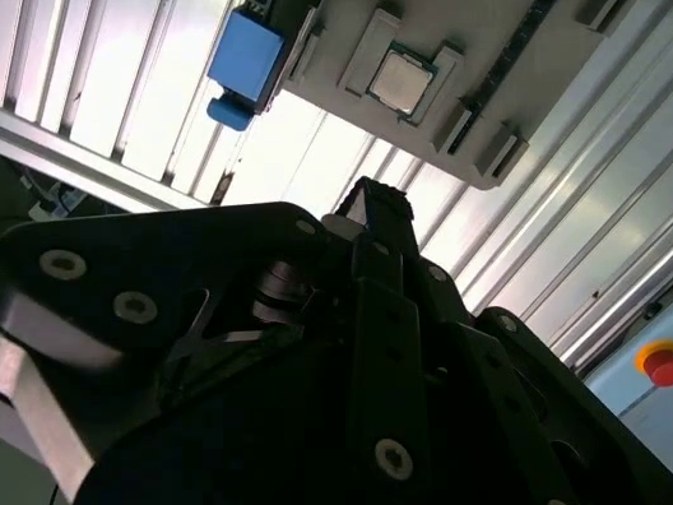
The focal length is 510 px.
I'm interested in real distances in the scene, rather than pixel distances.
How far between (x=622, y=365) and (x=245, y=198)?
33.9 cm

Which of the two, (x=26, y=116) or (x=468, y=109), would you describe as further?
(x=26, y=116)

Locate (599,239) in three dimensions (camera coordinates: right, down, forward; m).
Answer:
(0.211, -0.011, 0.400)

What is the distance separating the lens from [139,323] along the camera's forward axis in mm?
72

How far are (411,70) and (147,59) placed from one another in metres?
0.179

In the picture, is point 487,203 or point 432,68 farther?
point 487,203

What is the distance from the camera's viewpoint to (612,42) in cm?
32.3

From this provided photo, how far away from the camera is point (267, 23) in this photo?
0.596 feet

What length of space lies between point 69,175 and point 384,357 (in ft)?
1.249

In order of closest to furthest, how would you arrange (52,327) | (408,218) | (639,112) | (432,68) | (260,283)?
(52,327) → (260,283) → (408,218) → (432,68) → (639,112)

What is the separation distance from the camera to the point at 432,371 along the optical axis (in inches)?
4.07

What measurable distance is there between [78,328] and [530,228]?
0.382 metres

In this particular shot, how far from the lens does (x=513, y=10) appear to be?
0.308m

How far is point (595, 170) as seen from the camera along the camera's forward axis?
0.370 meters

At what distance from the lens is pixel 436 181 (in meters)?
0.381

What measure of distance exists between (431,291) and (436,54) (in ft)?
0.810

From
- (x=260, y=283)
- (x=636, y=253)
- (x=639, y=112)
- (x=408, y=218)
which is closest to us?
(x=260, y=283)

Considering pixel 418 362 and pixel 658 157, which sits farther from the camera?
pixel 658 157

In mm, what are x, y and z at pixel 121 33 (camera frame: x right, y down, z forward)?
(-144, -146, 335)

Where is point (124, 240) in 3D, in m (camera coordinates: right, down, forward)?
(-0.036, -0.002, 0.085)

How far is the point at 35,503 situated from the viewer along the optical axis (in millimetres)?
1449

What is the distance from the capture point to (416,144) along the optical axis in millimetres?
356
